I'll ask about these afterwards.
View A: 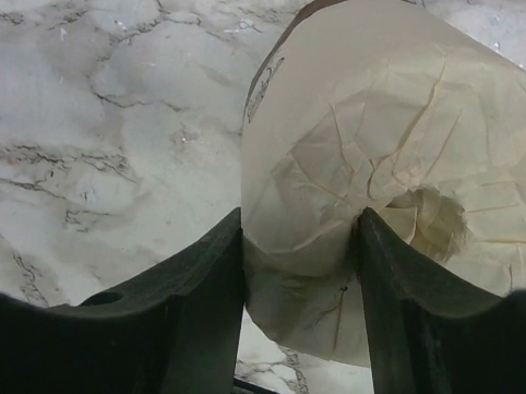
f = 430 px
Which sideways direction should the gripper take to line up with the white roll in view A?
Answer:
Right.
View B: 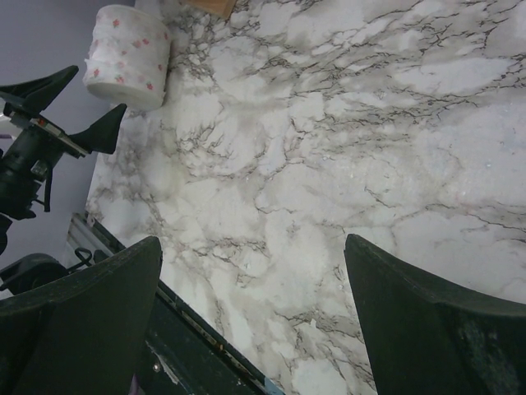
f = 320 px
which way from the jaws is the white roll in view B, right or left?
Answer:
Left.
